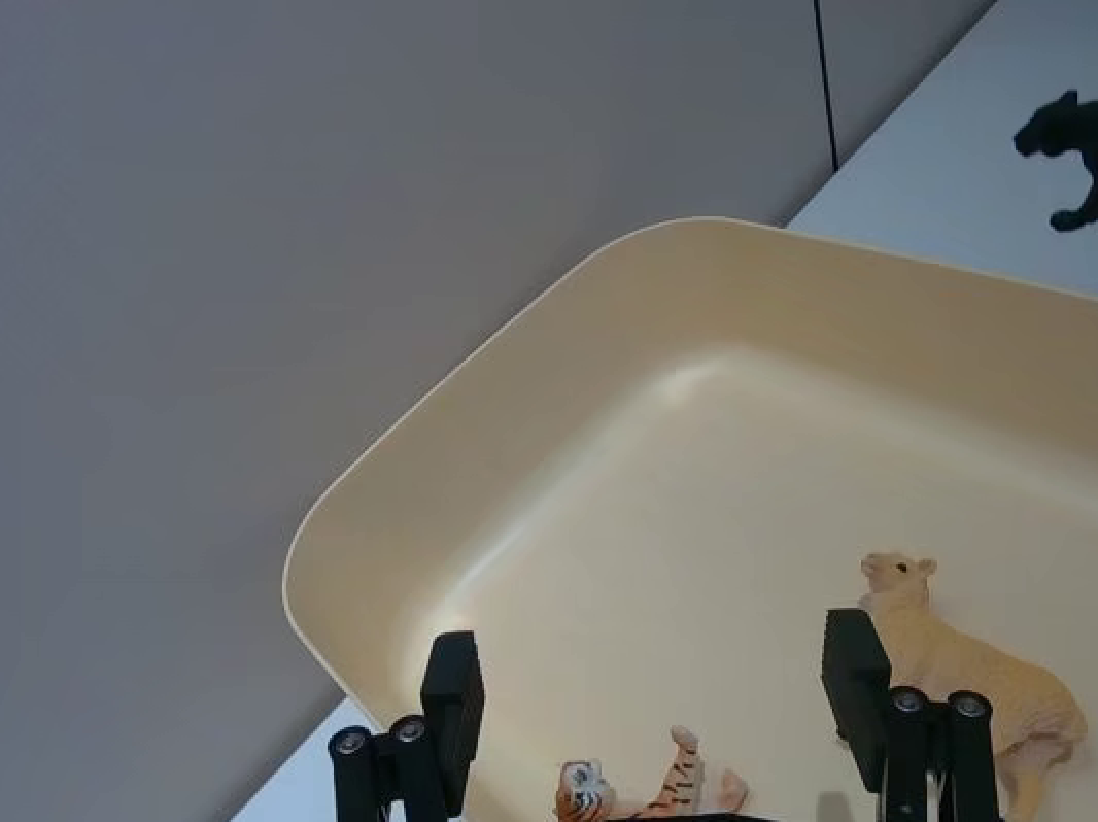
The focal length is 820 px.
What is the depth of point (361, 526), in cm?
31.7
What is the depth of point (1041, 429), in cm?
30.7
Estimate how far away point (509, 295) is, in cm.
35.1
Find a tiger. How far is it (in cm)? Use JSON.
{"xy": [678, 788], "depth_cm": 27.6}
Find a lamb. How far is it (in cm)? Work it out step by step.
Pixel: (979, 674)
Edge pixels: (875, 553), (1050, 772)
Apparent span = √((1050 − 875)² + (772 − 553)²) = 280 px
Physical span ≈ 8.6 cm
Distance = focal length × physical span / apparent span = 820 × 8.6 / 280 = 25.2 cm
